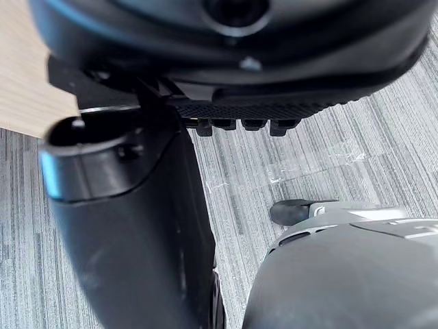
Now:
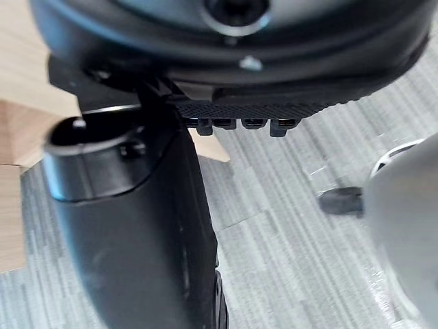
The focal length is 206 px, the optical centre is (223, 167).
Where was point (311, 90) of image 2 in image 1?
on the gripper
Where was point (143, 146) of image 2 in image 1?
on the gripper
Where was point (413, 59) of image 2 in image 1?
on the gripper
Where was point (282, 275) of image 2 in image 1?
hidden
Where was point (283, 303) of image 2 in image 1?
hidden
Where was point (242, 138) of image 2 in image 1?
hidden
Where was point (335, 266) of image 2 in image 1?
hidden
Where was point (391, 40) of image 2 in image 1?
on the gripper
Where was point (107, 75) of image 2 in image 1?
on the gripper
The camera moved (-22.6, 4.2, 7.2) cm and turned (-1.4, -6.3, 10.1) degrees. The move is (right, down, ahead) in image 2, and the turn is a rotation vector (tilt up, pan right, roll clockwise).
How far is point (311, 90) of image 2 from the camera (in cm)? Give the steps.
In image 1: it moves with the camera, so can't triangulate
Depth by eye: about 6.2 cm
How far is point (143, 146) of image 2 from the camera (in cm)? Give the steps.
In image 1: it moves with the camera, so can't triangulate
Depth by eye: about 4.6 cm
